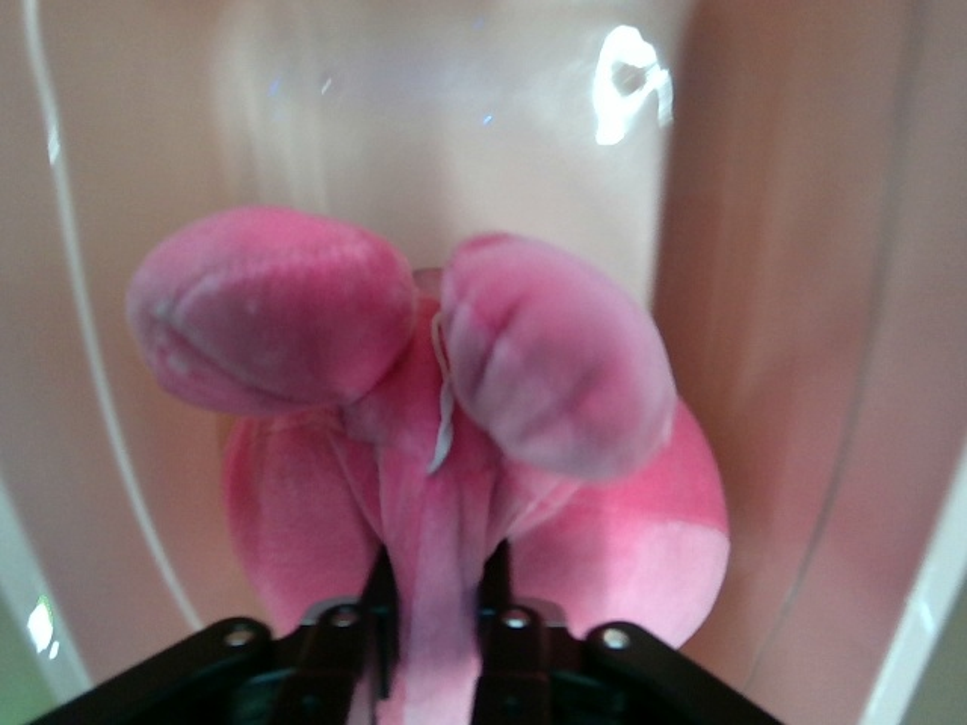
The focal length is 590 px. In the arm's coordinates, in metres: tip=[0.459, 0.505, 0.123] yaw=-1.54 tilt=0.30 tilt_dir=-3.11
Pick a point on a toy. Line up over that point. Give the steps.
Toy: pixel (438, 416)
Spot straight below the gripper: (448, 577)
Offset right in the picture ~ 0.000 m
Offset up in the picture ~ 0.051 m
Picture right, in the arm's axes = (cos(yaw), sin(yaw)) = (cos(-1.54), sin(-1.54)) = (0.031, -1.000)
Picture up, in the arm's axes = (-sin(yaw), cos(yaw)) = (1.000, 0.031)
Move = offset right * picture right + offset up * picture up = 0.000 * (0.031, -1.000) + 0.051 * (1.000, 0.031) = (0.051, 0.002) m
Goal = tip + move = (0.459, 0.505) + (0.051, 0.002) = (0.510, 0.507) m
Length of the move = sqrt(0.051**2 + 0.002**2) = 0.051 m
Lined up before the move (within 0.02 m)? 0.051 >= 0.02, so no
